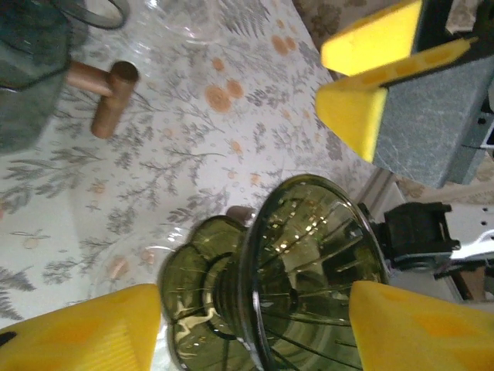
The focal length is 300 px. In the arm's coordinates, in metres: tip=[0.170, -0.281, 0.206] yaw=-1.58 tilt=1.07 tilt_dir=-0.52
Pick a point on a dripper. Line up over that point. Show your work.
Dripper: at (309, 263)
Spot straight below the gripper: (240, 297)
Offset right in the image ~ 0.081 m
Offset up in the image ~ 0.024 m
Image right, in the arm's axes = (cos(yaw), sin(yaw)) = (cos(-1.58), sin(-1.58)) = (-0.009, -1.000)
Image up, in the arm's axes = (-sin(yaw), cos(yaw)) = (1.000, -0.009)
Move = offset right * image right + offset up * image up = 0.081 * (-0.009, -1.000) + 0.024 * (1.000, -0.009) = (0.023, -0.081) m
New position = tip + move = (0.170, -0.281) + (0.023, -0.081) = (0.193, -0.362) m
Distance to move = sqrt(0.023**2 + (-0.081)**2) = 0.084 m
Lined up before moving (within 0.02 m)? 0.084 >= 0.02, so no
